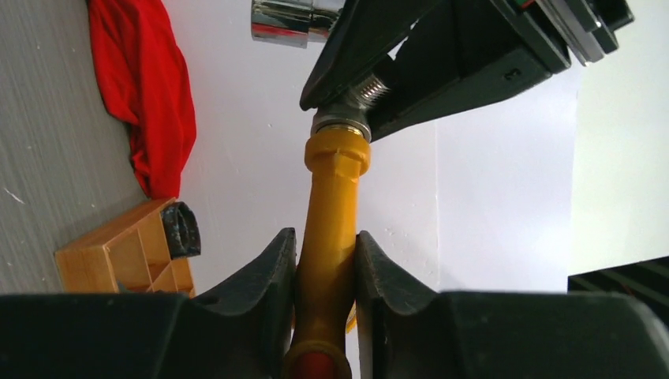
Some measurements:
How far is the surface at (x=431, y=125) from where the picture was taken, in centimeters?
I'd say 71.8 centimeters.
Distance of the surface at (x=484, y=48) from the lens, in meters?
I'd say 0.113 meters.
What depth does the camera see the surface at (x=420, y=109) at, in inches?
About 5.2 inches.
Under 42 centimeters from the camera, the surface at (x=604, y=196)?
no
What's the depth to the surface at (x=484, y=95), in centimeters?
12.3 centimeters, roughly.
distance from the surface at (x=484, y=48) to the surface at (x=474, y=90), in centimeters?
About 1.4 centimeters, straight-line.
